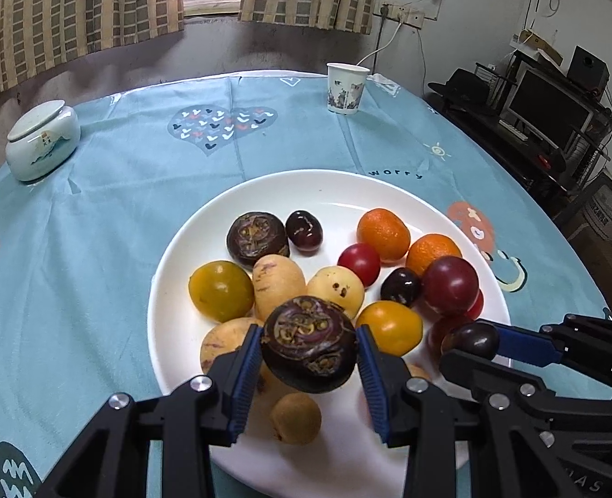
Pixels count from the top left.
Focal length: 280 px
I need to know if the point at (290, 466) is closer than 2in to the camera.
No.
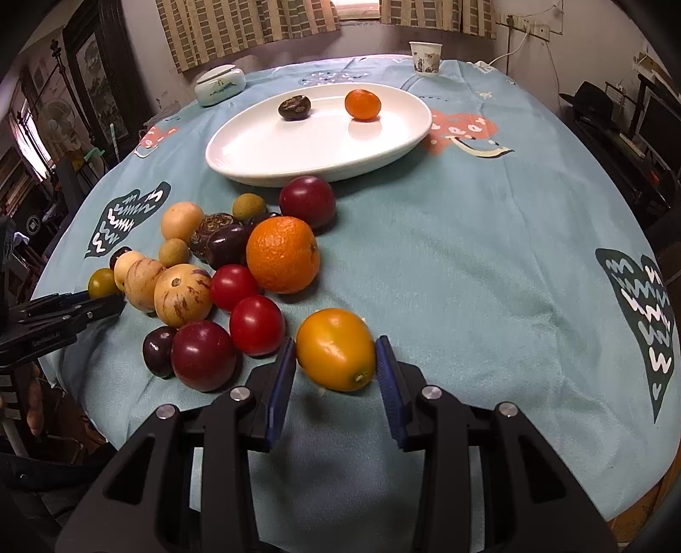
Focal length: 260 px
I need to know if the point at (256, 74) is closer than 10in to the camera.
No.
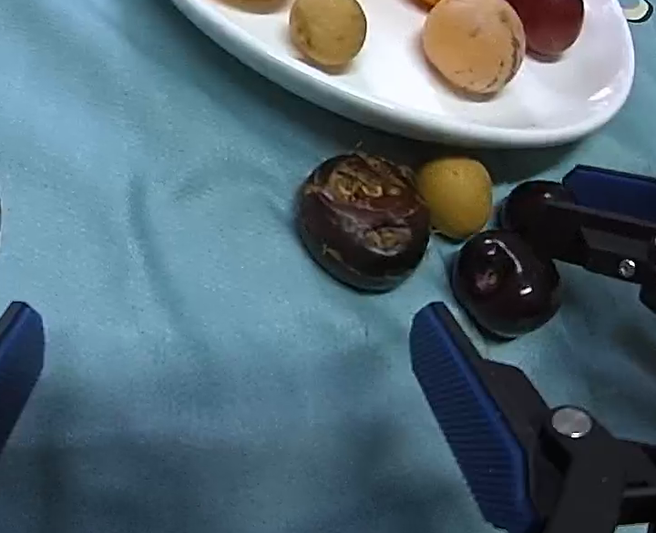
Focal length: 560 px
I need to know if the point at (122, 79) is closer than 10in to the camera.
Yes.
